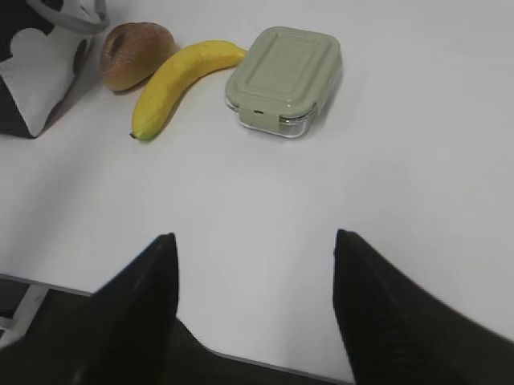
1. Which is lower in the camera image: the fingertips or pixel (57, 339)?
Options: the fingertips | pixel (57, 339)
pixel (57, 339)
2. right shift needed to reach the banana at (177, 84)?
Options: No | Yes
No
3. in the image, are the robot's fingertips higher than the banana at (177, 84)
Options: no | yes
no
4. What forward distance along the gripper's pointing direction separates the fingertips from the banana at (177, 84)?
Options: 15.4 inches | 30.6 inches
15.4 inches
